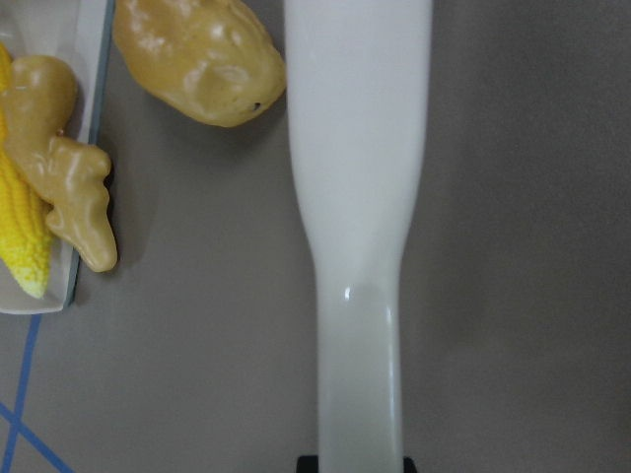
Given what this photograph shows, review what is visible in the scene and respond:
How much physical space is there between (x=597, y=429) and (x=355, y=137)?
0.155 metres

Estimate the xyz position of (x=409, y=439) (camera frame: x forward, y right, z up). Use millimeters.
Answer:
(214, 44, -96)

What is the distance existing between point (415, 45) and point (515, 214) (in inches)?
3.76

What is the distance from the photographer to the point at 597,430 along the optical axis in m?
0.178

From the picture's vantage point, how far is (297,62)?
0.123 m

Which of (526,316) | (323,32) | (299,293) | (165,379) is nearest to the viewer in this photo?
(323,32)

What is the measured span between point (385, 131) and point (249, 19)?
0.391 ft

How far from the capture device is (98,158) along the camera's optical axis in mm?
273

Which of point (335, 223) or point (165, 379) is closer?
point (335, 223)

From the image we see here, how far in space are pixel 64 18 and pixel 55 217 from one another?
0.424ft

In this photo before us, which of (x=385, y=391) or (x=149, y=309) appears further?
(x=149, y=309)

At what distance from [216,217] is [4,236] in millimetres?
137

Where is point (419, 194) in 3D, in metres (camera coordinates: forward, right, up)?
(0.202, 0.046, 0.018)

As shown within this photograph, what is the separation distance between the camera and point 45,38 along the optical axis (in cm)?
30.0

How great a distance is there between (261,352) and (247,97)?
13.3cm

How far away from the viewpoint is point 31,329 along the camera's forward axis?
1.126ft

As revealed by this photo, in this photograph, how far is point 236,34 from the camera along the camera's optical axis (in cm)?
19.6

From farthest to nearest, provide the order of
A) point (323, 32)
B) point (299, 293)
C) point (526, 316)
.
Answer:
point (299, 293) → point (526, 316) → point (323, 32)

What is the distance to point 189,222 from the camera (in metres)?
0.263

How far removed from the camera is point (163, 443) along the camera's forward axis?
28.8cm

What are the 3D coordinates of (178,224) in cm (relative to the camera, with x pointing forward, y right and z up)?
(26.7, -8.1, 0.6)

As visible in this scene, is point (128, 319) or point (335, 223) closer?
point (335, 223)

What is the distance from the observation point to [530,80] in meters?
0.179
